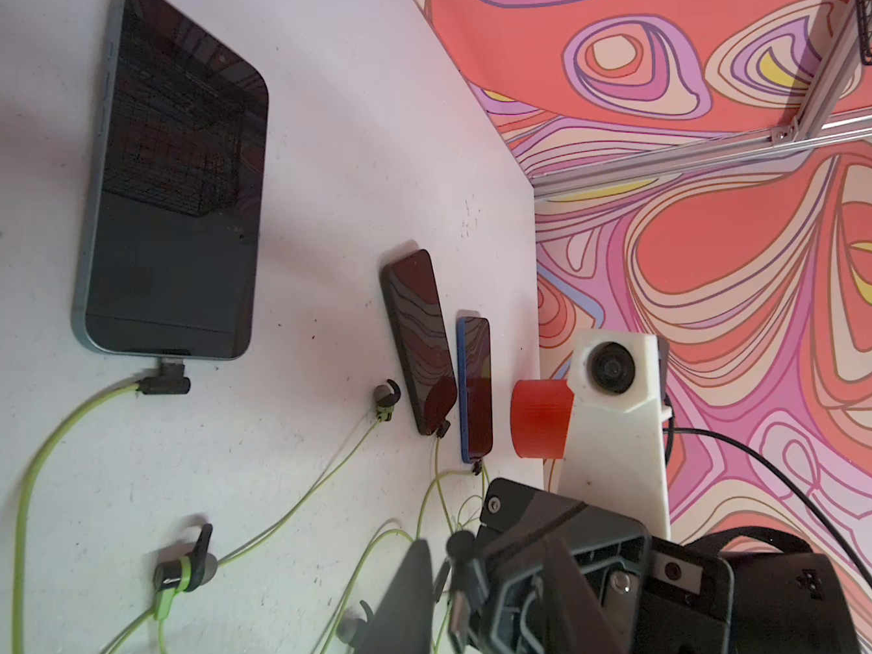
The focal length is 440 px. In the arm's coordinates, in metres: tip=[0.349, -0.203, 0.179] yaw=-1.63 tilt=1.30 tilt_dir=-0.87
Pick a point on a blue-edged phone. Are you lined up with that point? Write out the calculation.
Blue-edged phone: pixel (472, 328)
Going straight down, the gripper lands at: (49, 520)
Gap right in the picture ≈ 0.333 m
Gap up in the picture ≈ 0.135 m
Picture right, in the arm's axes = (cos(yaw), sin(yaw)) = (cos(-1.63), sin(-1.63)) = (-0.059, -0.998)
Picture up, in the arm's axes = (-sin(yaw), cos(yaw)) = (0.998, -0.059)
Move = gap right · picture right + gap up · picture up = 0.333 · (-0.059, -0.998) + 0.135 · (0.998, -0.059) = (0.115, -0.340) m
Target = tip + move = (0.349, -0.203) + (0.115, -0.340) = (0.464, -0.543) m
Length of the move = √(0.115² + (-0.340)²) = 0.359 m
Lined up (within 0.02 m)? 0.359 ≥ 0.02, so no
